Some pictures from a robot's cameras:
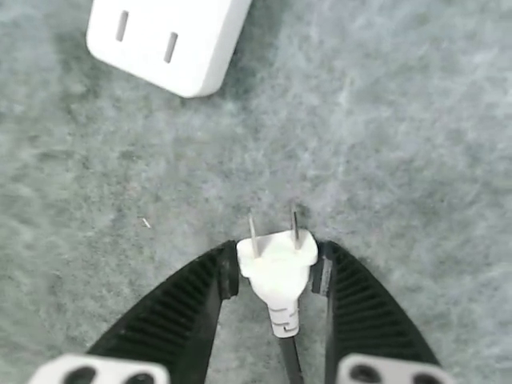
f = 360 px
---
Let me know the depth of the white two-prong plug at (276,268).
11.0 cm.

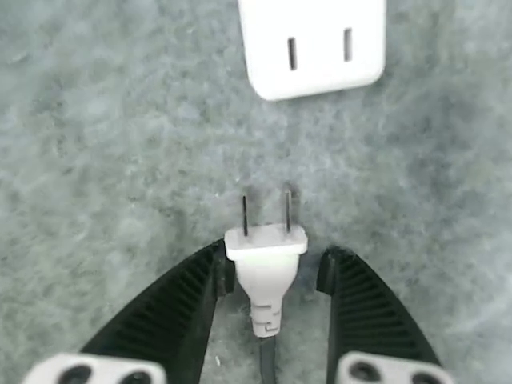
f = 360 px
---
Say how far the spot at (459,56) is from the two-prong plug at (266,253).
7.8 cm.

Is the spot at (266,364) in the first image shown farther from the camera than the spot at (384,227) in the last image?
Yes.

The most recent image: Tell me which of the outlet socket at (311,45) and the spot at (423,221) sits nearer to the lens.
The outlet socket at (311,45).

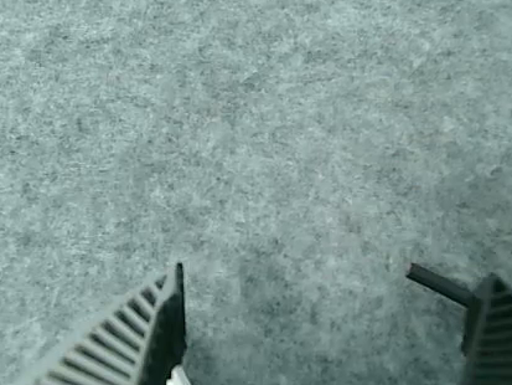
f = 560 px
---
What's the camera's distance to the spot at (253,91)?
20.3 cm.

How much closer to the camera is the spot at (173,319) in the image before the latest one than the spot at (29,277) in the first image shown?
5.5 cm.

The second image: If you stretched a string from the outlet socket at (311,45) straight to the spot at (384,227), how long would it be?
6.7 cm.

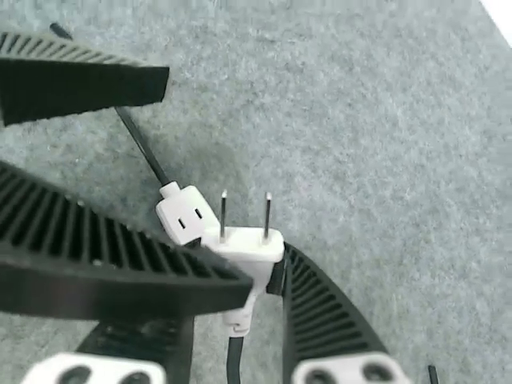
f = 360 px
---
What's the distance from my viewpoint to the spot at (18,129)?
22.4 cm.

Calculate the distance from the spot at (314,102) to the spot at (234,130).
7.2 cm.

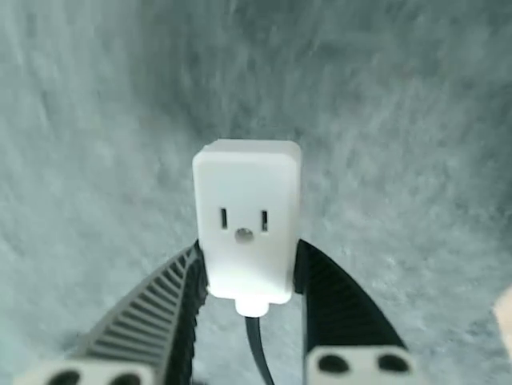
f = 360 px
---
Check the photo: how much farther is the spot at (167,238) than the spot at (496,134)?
4.3 cm.

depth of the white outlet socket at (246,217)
10.6 cm.

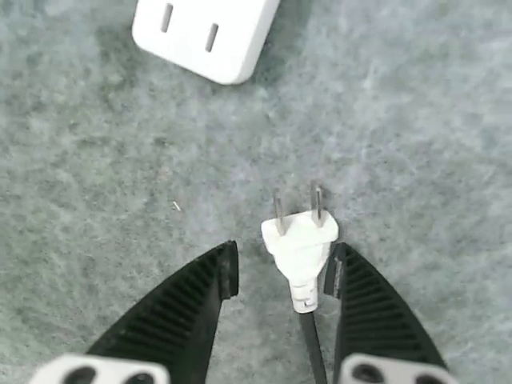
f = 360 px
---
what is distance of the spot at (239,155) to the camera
12.5 cm.

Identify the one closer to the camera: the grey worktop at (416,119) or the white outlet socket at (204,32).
The white outlet socket.

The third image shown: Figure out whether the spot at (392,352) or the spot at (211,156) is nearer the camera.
The spot at (392,352).

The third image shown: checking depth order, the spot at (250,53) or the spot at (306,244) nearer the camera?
The spot at (306,244).

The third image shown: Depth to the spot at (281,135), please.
19.5 cm.

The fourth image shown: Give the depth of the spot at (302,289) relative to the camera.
10.2 cm.

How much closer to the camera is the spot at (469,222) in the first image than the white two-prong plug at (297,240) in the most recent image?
2.2 cm.

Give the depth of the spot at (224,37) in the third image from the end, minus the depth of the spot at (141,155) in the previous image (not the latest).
10.0 cm.

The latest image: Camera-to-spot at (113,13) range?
11.1 cm.

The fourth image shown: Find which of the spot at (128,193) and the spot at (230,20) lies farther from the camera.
The spot at (230,20).

